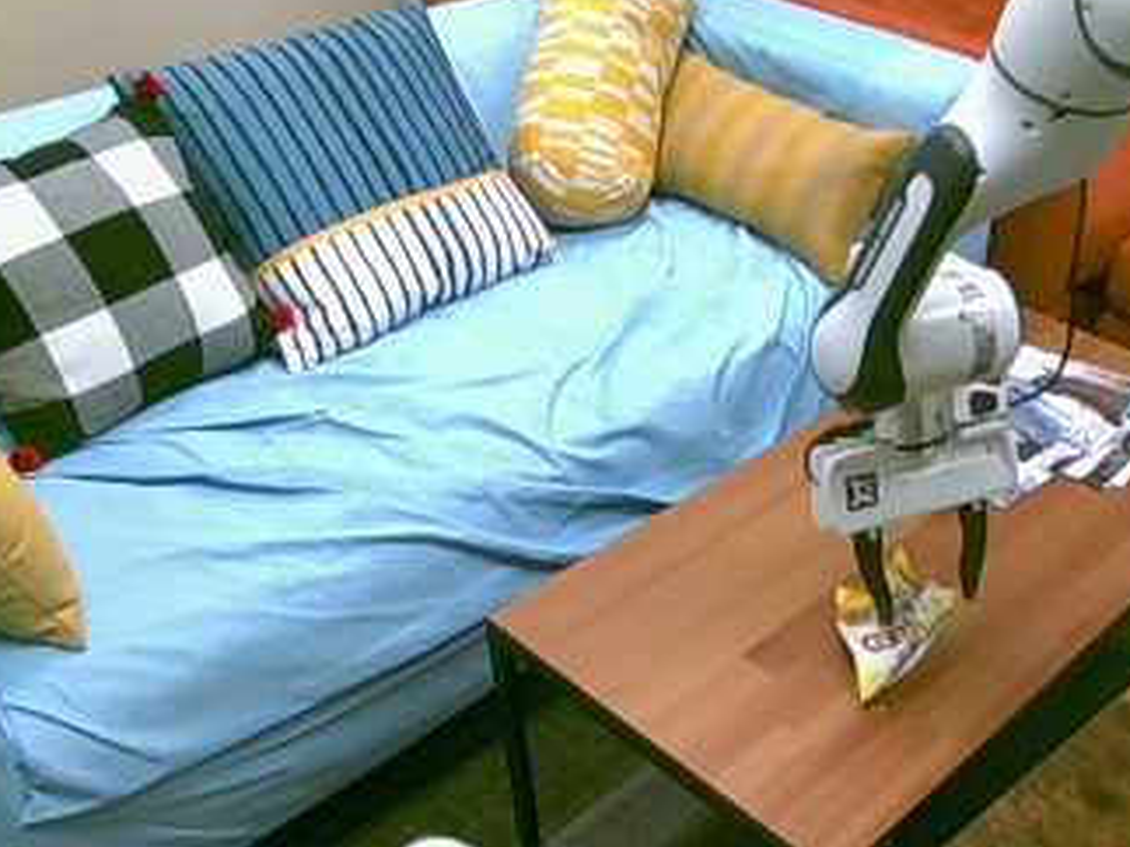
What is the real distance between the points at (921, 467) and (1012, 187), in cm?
34.4
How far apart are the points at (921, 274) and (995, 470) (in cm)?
31.4
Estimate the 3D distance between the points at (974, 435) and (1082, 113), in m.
0.394
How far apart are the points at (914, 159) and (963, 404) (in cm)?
29.8
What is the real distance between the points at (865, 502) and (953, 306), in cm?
21.3
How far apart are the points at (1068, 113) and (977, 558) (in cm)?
48.9
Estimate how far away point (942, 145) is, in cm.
96.0
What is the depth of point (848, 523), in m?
1.220
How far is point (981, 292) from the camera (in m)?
1.107
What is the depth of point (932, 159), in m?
0.967
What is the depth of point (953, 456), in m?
1.252
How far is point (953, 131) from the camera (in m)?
0.960
